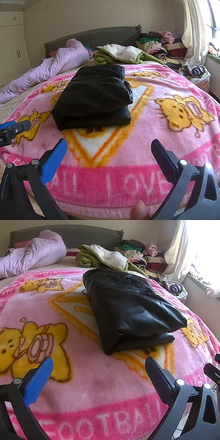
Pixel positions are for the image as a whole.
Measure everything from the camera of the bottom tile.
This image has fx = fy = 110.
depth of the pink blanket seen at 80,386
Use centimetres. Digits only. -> 16.4
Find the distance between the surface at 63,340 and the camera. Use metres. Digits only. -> 0.227
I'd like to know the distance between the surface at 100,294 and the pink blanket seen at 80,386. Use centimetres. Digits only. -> 20.2
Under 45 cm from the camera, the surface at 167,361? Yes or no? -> yes
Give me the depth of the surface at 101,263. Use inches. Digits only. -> 34.9
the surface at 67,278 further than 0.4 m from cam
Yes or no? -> yes
